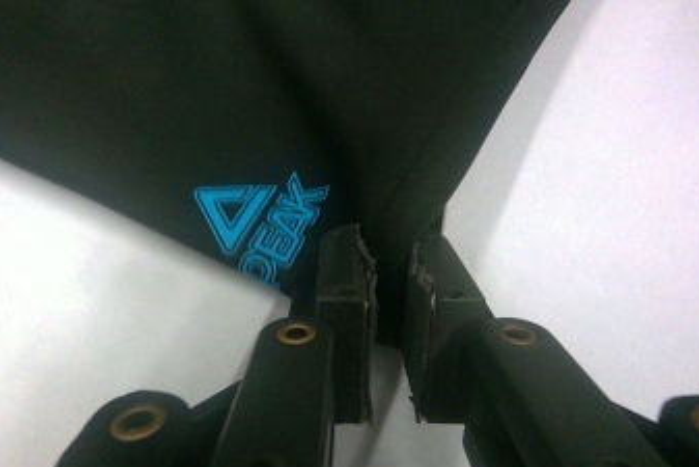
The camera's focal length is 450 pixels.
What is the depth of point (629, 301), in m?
0.12
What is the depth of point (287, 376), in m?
0.06
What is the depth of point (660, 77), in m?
0.14
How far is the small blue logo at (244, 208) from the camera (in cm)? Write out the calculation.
True span ≈ 2.7 cm
Endpoints: (202, 187), (304, 238)
Apparent span = √((304 - 202)² + (238 - 187)²) = 114 px
Distance from the camera = focal length × true span / apparent span = 450 × 2.7 / 114 = 10.7 cm
